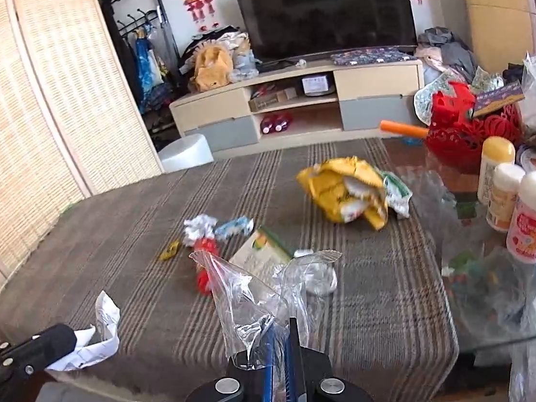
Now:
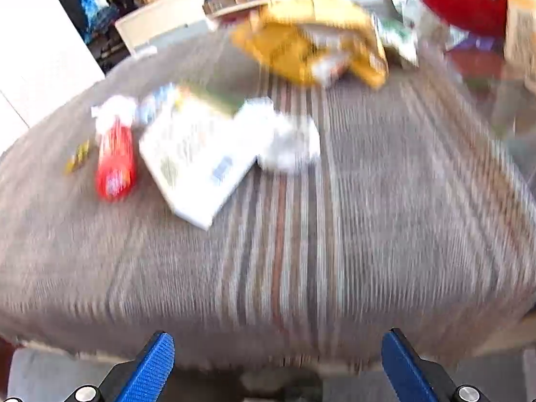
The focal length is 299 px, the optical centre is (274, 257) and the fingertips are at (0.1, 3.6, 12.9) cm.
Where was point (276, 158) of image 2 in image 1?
[313, 286]
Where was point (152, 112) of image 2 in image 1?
[230, 233]
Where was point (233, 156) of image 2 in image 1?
[290, 284]
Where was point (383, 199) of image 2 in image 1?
[366, 311]
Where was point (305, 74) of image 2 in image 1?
[336, 211]
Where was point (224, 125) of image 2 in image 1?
[286, 264]
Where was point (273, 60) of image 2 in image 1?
[319, 195]
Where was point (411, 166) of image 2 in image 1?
[385, 294]
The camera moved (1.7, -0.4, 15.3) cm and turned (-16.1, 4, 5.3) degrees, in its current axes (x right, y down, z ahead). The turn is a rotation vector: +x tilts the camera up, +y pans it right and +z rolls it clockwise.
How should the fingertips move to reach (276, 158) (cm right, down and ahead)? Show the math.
Same point in image 1: (313, 286)
Lens distortion: too large to triangulate
Depth: about 17.1 cm
Right of the camera: about 0.1 cm
Down from the camera: about -5.9 cm
From the fingertips = (right, down, depth) - fingertips = (0.1, -5.9, 17.1) - (0.1, 3.6, 12.9) = (0.0, -9.5, 4.2) cm
Between the fingers? no
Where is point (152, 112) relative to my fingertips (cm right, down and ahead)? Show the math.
Same point in image 1: (230, 233)
Lens distortion: too large to triangulate
Depth: about 25.8 cm
Right of the camera: about -12.4 cm
Down from the camera: about -14.7 cm
From the fingertips = (right, down, depth) - fingertips = (-12.4, -14.7, 25.8) - (0.1, 3.6, 12.9) = (-12.5, -18.3, 12.9) cm
Between the fingers? no
